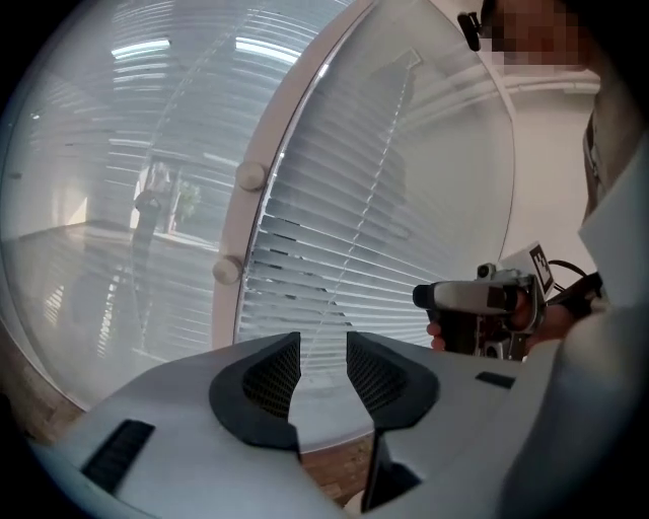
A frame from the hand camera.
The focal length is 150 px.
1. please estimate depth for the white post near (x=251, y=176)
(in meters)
Its depth is about 0.126 m.
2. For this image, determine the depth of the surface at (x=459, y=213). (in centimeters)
Depth: 30.1 cm.
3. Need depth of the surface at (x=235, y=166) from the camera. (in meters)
0.128 m from the camera.
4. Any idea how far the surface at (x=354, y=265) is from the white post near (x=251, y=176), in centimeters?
Just about 18.7 cm.
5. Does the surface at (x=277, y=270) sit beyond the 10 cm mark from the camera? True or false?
True.
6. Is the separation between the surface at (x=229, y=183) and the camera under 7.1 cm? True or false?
False.
